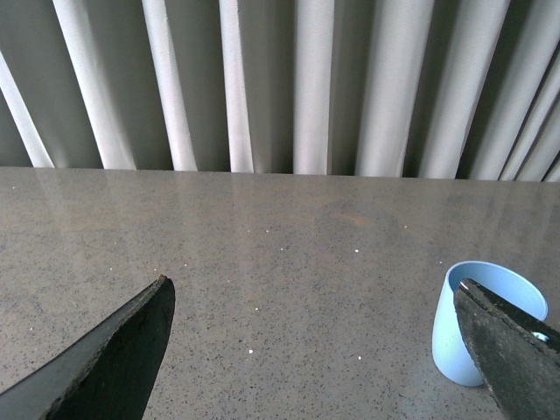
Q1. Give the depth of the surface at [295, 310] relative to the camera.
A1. About 41 cm

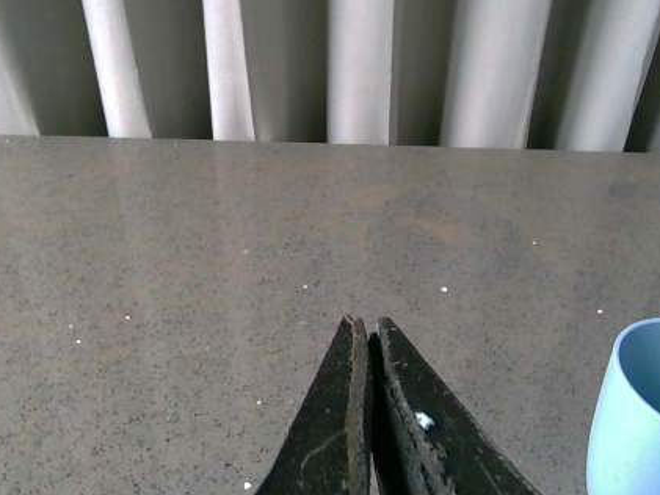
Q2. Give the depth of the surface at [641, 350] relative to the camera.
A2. About 32 cm

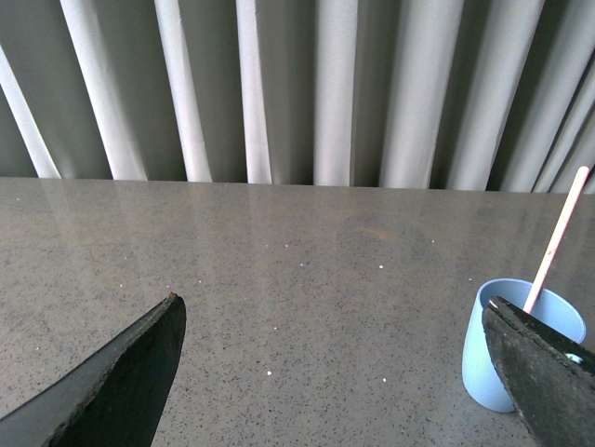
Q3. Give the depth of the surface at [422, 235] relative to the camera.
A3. About 58 cm

